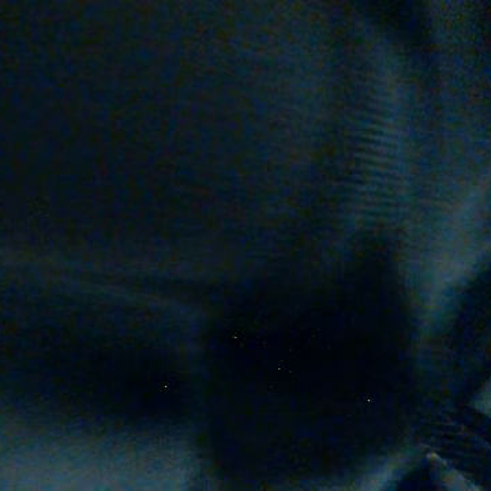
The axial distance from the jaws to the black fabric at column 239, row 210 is 2.6cm.
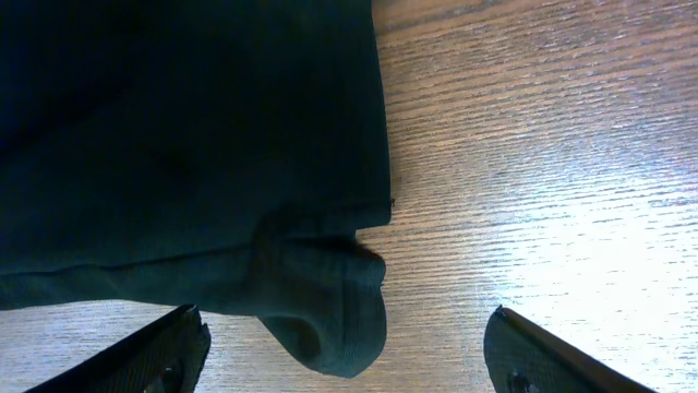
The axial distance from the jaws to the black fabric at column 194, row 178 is 6.2cm.
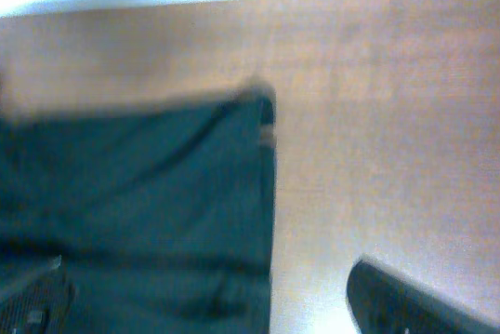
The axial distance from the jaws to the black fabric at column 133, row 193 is 23.6cm.
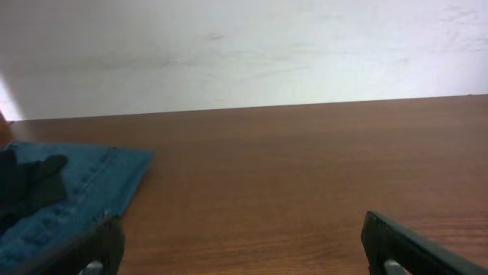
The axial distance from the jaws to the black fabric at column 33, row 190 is 16.5cm.
